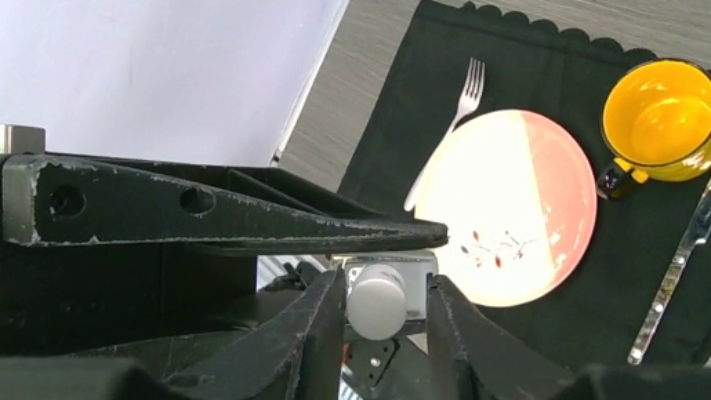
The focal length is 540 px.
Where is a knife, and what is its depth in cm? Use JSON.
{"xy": [699, 229], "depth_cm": 46.6}
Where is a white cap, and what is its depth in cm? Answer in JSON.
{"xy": [377, 298], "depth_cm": 15.6}
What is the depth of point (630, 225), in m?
0.50
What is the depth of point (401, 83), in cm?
69.1
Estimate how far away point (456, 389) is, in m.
0.08
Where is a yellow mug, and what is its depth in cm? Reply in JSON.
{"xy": [664, 122], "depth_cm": 48.8}
